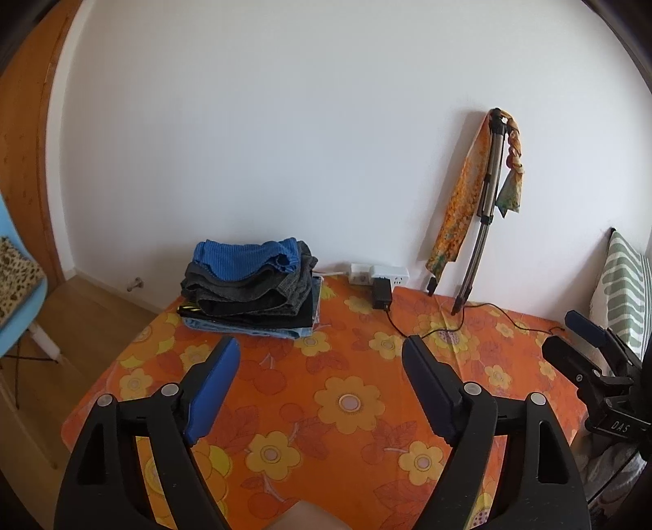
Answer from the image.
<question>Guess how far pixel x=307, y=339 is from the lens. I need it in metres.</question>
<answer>about 0.435 m</answer>
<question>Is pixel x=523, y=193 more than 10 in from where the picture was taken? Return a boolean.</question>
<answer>true</answer>
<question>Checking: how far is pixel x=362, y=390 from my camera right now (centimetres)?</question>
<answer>about 34.7 cm</answer>
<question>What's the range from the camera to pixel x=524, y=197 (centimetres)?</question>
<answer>about 48.1 cm</answer>
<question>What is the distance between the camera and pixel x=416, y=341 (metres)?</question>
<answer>about 0.100 m</answer>
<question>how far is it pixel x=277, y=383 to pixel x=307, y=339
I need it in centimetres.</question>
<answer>about 11.0 cm</answer>
